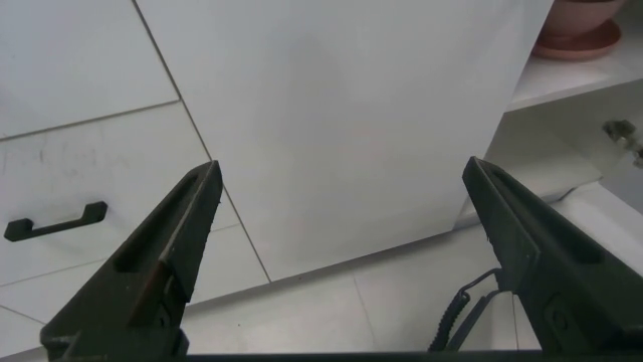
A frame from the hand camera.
Tell which is farther away: the point at (111, 217) or the point at (409, 323).
the point at (409, 323)
Give the pixel coordinates of a can.
I'd need a view that shows the can, and this one doesn't.
When you look at this photo, can you tell me which of the two, the point at (269, 317) or the closed cabinet door located at (333, 121), is positioned farther away from the camera that took it?
the point at (269, 317)
